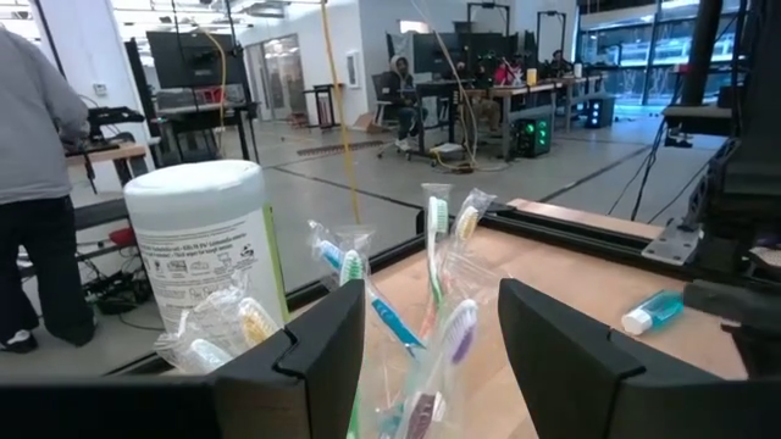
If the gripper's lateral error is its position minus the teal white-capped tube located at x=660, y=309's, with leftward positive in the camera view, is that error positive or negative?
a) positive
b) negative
a)
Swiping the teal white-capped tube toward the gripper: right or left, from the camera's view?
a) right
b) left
b)
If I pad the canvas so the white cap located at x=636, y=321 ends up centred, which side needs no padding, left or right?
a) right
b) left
b)
